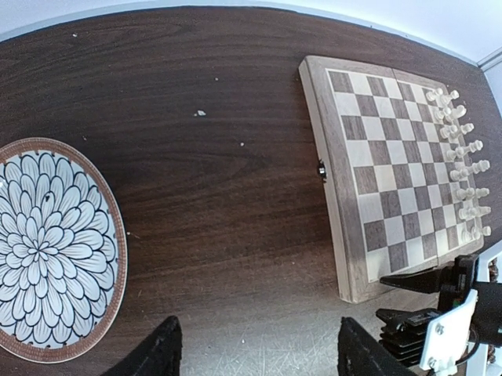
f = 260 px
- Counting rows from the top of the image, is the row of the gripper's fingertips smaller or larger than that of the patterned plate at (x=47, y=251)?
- Larger.
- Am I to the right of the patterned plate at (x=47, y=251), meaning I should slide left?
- yes
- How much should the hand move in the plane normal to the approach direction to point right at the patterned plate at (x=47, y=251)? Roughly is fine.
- Left by 0.20 meters / down by 0.04 meters.
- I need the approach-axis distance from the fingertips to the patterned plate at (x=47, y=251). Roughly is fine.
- 0.09 meters.
